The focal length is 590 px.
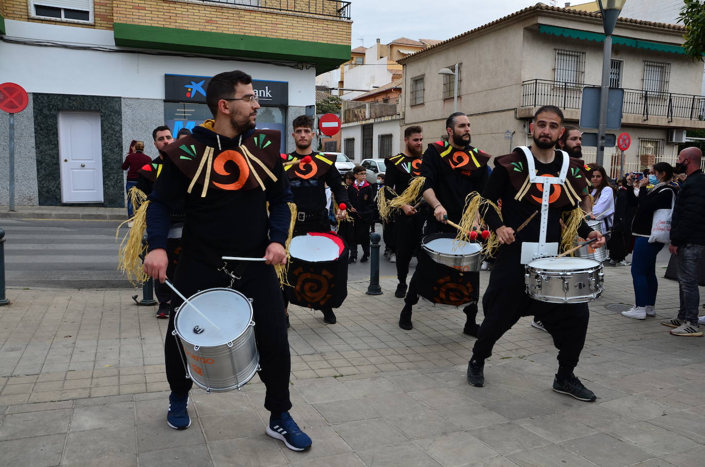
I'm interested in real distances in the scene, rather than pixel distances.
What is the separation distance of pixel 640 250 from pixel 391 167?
3.05m

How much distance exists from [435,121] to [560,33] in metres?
8.67

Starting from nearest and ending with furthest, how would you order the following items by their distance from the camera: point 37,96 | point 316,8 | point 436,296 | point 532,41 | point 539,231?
1. point 539,231
2. point 436,296
3. point 37,96
4. point 316,8
5. point 532,41

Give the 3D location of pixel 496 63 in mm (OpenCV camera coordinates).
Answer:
(6523, -7709, 26562)

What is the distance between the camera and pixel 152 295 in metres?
6.58

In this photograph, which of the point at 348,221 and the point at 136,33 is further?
the point at 136,33

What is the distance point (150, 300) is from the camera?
6.58m

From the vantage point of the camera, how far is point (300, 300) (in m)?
5.58

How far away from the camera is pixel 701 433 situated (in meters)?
3.63

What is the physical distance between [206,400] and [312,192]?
2.57 metres

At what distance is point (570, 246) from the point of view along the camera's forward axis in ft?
14.8

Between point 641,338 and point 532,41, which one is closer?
point 641,338

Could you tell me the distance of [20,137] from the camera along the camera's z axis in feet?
52.6

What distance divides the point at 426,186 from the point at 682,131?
27.6m

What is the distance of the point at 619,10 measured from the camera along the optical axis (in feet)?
27.4

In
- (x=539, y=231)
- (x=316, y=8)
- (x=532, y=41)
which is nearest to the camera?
(x=539, y=231)

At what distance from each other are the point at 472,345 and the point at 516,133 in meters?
21.5

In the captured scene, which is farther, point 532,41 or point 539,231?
point 532,41

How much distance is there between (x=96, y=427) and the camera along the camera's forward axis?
3447 millimetres

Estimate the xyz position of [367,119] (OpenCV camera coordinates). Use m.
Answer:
(1.05, -7.89, 40.50)

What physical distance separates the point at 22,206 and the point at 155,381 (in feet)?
47.5

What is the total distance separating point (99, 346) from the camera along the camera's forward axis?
506 cm

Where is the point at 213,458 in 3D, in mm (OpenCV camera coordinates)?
(-752, 1215, 3164)
